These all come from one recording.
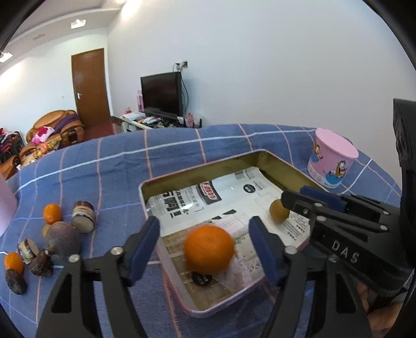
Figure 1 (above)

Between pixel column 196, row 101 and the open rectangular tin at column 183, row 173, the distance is 139.9 cm.
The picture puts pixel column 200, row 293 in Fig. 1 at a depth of 11.7 cm.
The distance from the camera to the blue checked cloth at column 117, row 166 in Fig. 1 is 23.0 cm.
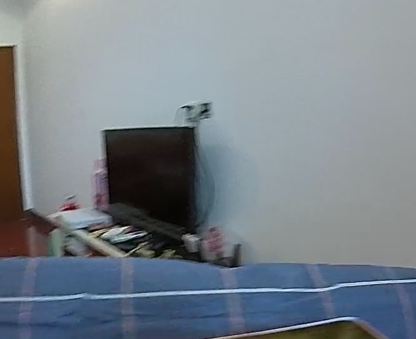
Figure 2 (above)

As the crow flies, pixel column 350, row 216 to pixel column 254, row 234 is 44.2 cm.
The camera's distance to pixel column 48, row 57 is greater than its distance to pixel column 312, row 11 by 204.8 cm.
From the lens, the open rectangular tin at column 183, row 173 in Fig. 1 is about 20.1 cm away.
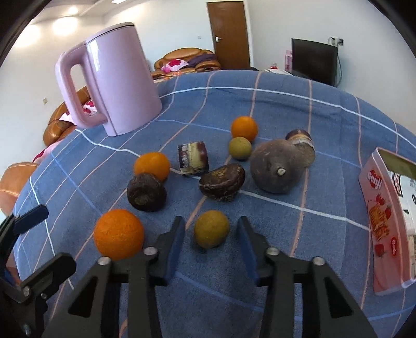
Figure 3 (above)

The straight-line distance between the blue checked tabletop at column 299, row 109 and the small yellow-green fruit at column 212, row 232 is 21.1 cm.
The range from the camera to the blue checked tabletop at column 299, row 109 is 19.4 cm.
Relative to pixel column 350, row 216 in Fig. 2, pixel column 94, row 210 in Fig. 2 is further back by 114.7 cm.
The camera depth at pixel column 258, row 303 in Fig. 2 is 31.7 cm.
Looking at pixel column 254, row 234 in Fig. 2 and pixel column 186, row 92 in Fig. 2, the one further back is pixel column 186, row 92 in Fig. 2.
